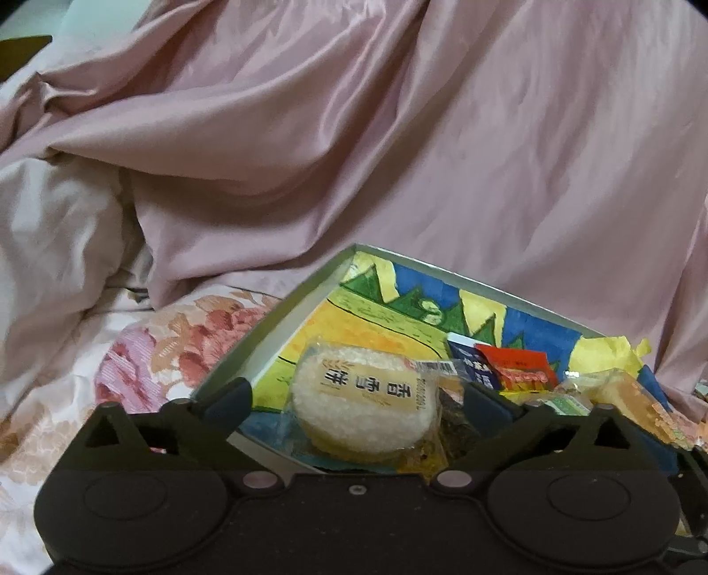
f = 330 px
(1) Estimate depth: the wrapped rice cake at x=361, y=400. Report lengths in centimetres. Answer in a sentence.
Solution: The wrapped rice cake at x=361, y=400 sits 15.3 cm from the camera.
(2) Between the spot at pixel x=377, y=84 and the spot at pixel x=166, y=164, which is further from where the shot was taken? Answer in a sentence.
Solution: Between the spot at pixel x=166, y=164 and the spot at pixel x=377, y=84, the object deeper in the scene is the spot at pixel x=377, y=84.
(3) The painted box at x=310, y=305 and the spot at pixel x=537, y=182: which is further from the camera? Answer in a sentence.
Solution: Of the two, the painted box at x=310, y=305 and the spot at pixel x=537, y=182, the farther is the spot at pixel x=537, y=182.
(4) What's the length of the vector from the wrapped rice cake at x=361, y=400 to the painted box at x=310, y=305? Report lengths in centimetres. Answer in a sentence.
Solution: As the crow flies, the wrapped rice cake at x=361, y=400 to the painted box at x=310, y=305 is 13.0 cm.
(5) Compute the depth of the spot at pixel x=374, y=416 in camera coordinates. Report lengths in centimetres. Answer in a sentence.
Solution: The depth of the spot at pixel x=374, y=416 is 14.7 cm.
